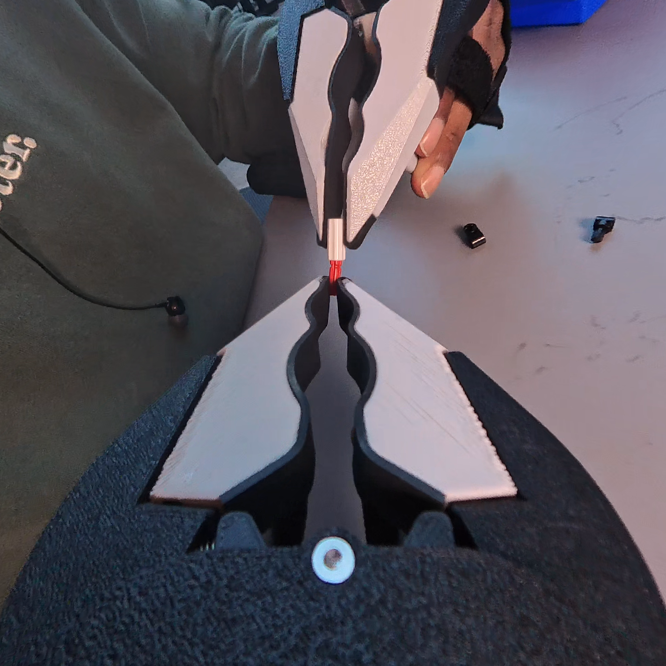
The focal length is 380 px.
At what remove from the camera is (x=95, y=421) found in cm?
21.0

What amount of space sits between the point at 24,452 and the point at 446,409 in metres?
0.210

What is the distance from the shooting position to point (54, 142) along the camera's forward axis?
0.210 metres

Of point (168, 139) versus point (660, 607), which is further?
point (168, 139)

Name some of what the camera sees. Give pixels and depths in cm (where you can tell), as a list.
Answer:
- red axle (334, 273)
- short white sleeve (336, 239): 14.6 cm
- green sweatshirt (34, 112): 20.6 cm

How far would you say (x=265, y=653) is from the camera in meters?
0.045

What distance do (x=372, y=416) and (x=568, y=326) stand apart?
0.480ft

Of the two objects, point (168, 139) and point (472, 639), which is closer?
point (472, 639)

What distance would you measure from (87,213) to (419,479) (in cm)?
24.1

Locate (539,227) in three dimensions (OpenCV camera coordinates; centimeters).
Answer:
(12.0, -6.2, 21.3)

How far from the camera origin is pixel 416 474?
68mm

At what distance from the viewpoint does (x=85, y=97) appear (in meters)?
0.233

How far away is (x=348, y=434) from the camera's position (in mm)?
205

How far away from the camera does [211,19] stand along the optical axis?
1.036ft

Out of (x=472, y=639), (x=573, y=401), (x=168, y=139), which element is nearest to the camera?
(x=472, y=639)

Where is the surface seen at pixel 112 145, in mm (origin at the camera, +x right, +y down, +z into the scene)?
(-141, -121, 239)

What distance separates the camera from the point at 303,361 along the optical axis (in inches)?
3.92
